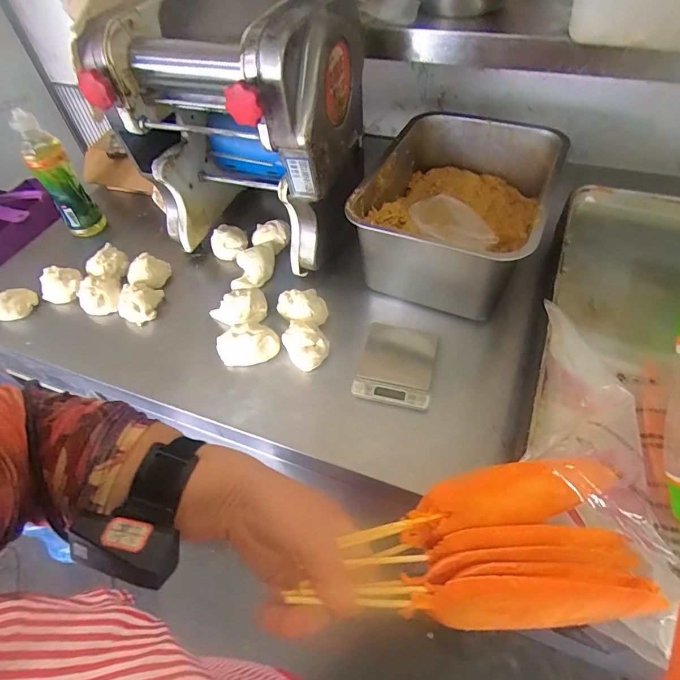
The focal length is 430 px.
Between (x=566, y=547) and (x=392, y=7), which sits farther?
(x=392, y=7)

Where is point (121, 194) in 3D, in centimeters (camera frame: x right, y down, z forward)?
(-46.5, -30.9, 90.6)

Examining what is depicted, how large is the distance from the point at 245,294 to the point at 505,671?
111.4 cm

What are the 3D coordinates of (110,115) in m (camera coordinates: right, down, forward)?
(-0.297, -0.291, 0.550)

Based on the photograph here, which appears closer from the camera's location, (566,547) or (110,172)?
(566,547)

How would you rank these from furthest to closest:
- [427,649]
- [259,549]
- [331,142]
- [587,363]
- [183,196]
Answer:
[427,649]
[183,196]
[331,142]
[587,363]
[259,549]

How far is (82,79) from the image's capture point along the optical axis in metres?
0.512

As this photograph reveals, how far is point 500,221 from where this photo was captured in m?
0.720

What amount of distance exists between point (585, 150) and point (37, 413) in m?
1.053

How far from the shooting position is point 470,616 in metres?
0.289

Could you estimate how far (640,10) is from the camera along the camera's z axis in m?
0.504

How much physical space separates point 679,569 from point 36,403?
1.686 ft

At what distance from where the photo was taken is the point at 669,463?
0.402 m

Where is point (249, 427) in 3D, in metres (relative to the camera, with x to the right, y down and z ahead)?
(-0.122, 0.119, 0.577)

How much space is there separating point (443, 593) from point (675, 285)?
582mm

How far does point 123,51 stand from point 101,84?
0.295 feet

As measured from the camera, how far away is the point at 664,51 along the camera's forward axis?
538 mm

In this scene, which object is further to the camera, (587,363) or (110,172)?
(110,172)

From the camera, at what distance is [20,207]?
890 millimetres

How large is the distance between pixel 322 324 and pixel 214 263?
0.269 meters

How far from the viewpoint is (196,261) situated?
783mm

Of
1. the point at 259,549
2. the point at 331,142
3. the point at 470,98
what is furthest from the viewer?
the point at 470,98

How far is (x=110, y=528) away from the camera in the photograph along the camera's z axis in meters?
0.284
